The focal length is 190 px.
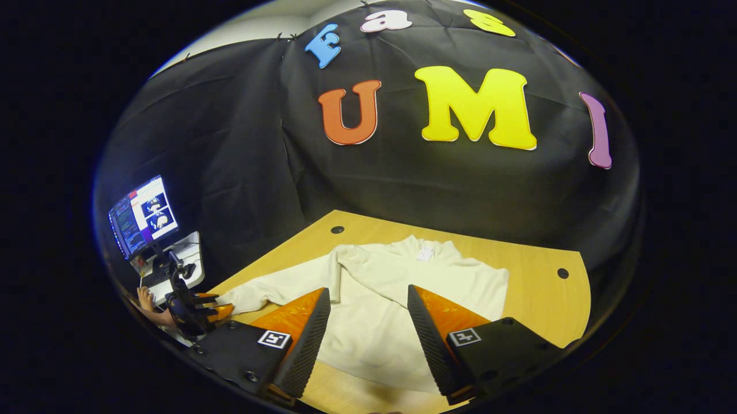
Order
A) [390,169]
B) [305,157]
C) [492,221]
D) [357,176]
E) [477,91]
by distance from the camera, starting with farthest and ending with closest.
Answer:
1. [305,157]
2. [357,176]
3. [390,169]
4. [492,221]
5. [477,91]

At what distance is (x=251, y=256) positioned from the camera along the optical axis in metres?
1.023

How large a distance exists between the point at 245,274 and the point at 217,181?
649mm

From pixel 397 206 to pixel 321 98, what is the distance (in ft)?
2.102

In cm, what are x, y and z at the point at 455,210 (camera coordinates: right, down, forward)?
(29.1, -0.6, 57.8)

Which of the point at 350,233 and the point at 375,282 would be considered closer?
the point at 375,282

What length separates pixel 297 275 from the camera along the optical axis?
1.669 feet

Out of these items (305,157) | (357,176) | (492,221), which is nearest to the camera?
(492,221)

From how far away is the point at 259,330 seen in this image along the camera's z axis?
0.063 metres

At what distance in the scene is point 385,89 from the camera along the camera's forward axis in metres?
0.511

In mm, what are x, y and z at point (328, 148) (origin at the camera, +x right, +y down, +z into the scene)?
(-182, -323, 771)

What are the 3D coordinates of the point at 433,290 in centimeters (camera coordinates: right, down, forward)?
(15.1, 20.9, 38.4)

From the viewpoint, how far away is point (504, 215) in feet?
1.575

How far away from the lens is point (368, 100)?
0.566 meters

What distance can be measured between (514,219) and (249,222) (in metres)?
1.258

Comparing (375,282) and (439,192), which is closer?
(375,282)

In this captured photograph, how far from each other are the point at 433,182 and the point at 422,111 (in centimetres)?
27.2

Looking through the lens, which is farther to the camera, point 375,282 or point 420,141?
point 420,141

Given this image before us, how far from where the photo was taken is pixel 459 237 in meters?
0.584

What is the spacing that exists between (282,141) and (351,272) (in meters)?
0.854

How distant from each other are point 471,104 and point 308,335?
628 millimetres

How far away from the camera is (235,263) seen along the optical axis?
37.23 inches

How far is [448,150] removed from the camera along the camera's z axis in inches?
19.87
